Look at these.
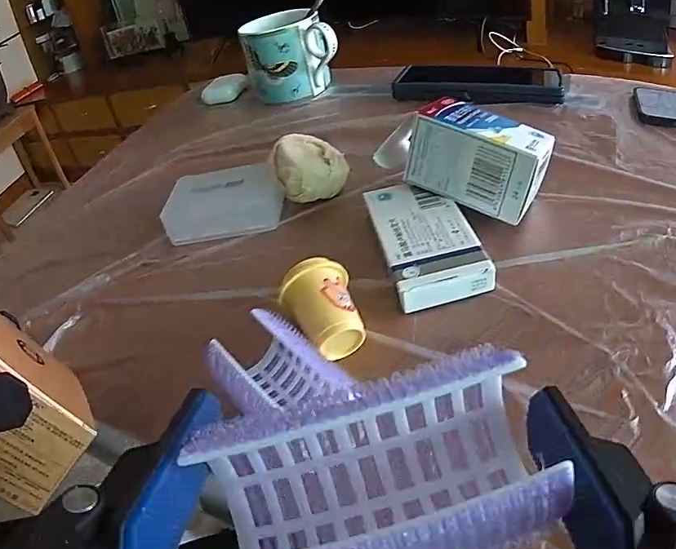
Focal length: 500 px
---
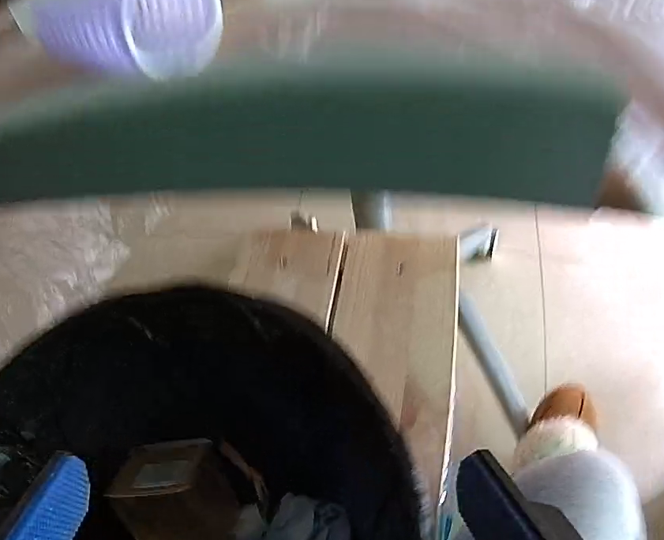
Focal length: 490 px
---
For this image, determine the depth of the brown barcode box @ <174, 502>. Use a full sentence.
The brown barcode box @ <174, 502> is at a depth of 25.2 cm.
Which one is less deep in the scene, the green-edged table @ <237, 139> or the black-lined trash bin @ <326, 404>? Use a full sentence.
Of the green-edged table @ <237, 139> and the black-lined trash bin @ <326, 404>, the shallower in depth is the green-edged table.
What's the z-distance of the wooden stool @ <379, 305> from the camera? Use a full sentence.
The distance from the camera to the wooden stool @ <379, 305> is 48.9 cm.
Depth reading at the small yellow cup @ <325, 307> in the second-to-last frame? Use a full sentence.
From the look of it, the small yellow cup @ <325, 307> in the second-to-last frame is 23.4 cm from the camera.
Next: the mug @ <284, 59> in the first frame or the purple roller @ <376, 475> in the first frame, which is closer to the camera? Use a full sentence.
Of the mug @ <284, 59> in the first frame and the purple roller @ <376, 475> in the first frame, the lower depth value goes to the purple roller.
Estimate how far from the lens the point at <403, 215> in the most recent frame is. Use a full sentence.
Measured from the camera, the point at <403, 215> in the most recent frame is 113.4 cm away.
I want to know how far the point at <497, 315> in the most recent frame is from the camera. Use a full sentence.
The range from the camera to the point at <497, 315> in the most recent frame is 96.7 cm.
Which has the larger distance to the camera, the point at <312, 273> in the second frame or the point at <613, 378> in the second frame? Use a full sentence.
Between the point at <312, 273> in the second frame and the point at <613, 378> in the second frame, the more distant from the lens is the point at <613, 378> in the second frame.
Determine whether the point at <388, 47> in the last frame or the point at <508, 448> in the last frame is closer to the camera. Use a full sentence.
For the point at <388, 47> in the last frame versus the point at <508, 448> in the last frame, closer to the camera is the point at <388, 47> in the last frame.
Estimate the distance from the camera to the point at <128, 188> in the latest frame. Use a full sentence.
The depth at the point at <128, 188> in the latest frame is 13.8 cm.
